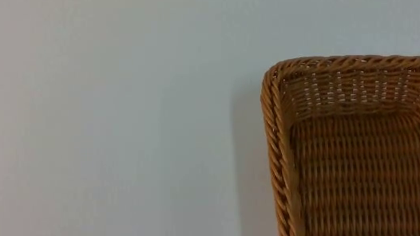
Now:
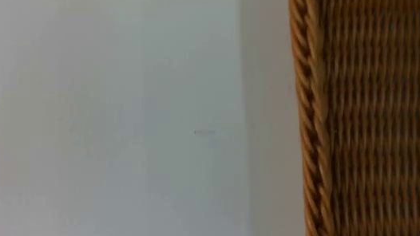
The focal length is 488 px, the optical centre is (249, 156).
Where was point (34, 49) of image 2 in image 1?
[67, 198]
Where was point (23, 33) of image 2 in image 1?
[60, 187]
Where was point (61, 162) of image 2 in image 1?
out of view
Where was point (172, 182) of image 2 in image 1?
out of view
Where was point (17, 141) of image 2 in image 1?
out of view
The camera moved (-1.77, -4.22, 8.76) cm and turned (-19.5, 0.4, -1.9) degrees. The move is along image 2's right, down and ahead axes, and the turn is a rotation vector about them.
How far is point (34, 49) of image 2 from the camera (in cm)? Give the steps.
Same point in image 1: (67, 198)
Lens distortion: small
Without the rotation = (67, 198) rotated by (19.5, -0.4, 1.9) degrees = (59, 22)
Shift in y = 22 − 49 = -27 px
Pixels from centre = 22 − 156 = -134 px
Depth = (focal length × move down − pixels from centre × move ahead) ÷ shift = (488 × (-4.22) − (-134) × 8.76) ÷ (-27) = (-2059.36 − (-1173.84)) ÷ (-27) = -885.52 ÷ (-27) = 32.8 cm
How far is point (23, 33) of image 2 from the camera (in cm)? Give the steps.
Same point in image 1: (60, 187)
Lens distortion: small
Without the rotation = (60, 187) rotated by (19.5, -0.4, 1.9) degrees = (50, 10)
Shift in x = 50 − 23 = 27 px
Pixels from centre = 50 − 249 = -199 px
Depth = (focal length × move right − pixels from centre × move ahead) ÷ shift = (488 × (-1.77) − (-199) × 8.76) ÷ 27 = (-863.76 − (-1743.24)) ÷ 27 = 879.48 ÷ 27 = 32.6 cm
